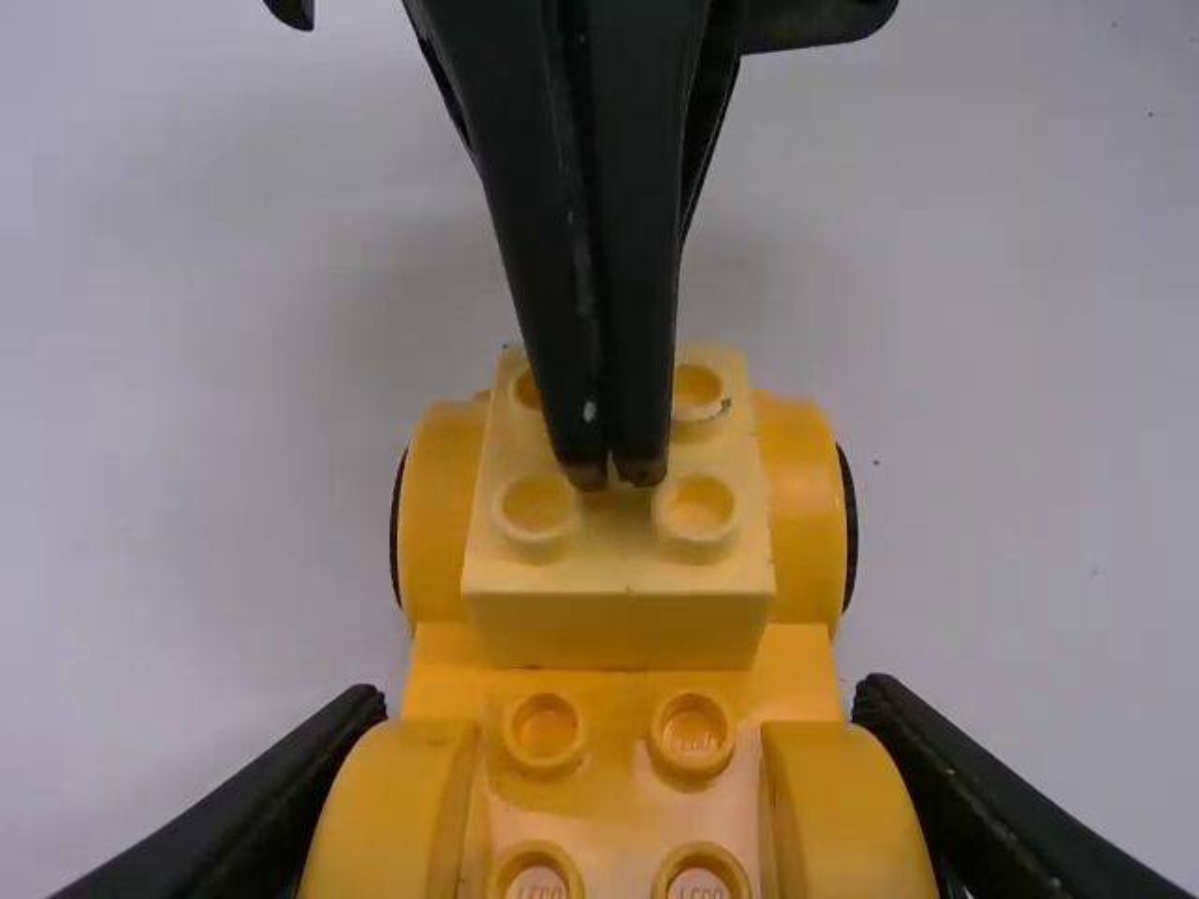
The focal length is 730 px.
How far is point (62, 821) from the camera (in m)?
0.095
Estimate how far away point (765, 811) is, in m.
0.073
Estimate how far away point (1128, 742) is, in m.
0.101
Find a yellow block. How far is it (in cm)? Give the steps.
Location: (622, 575)
Edge pixels: (473, 507), (765, 507)
Apparent size = 765 - 473 = 292 px
Actual size: about 3.1 cm
Depth = focal length * actual size / apparent size = 730 * 3.1 / 292 = 7.8 cm
